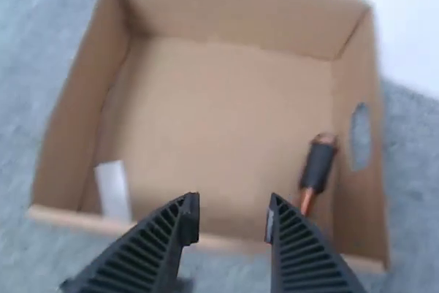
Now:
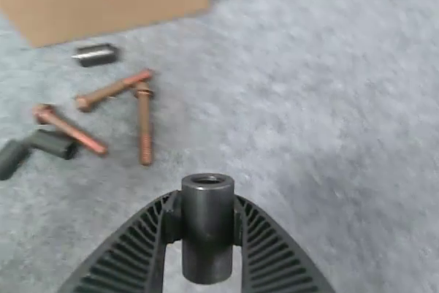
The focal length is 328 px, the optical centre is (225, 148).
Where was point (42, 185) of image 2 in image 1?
out of view
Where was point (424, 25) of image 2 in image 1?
out of view
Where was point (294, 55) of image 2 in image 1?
out of view
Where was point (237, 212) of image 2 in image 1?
on the gripper
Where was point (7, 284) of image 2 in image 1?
out of view
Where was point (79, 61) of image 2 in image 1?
out of view
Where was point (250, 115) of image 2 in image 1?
out of view
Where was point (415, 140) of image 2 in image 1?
out of view
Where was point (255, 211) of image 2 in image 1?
on the gripper
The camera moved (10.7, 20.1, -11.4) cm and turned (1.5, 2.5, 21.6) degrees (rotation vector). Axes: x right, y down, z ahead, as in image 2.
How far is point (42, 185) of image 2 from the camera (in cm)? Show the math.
Match in image 1: out of view, so can't triangulate
Depth by eye ≈ 28.1 cm
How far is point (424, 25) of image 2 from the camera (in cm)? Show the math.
Match in image 1: out of view, so can't triangulate
Depth by eye ≈ 32.9 cm
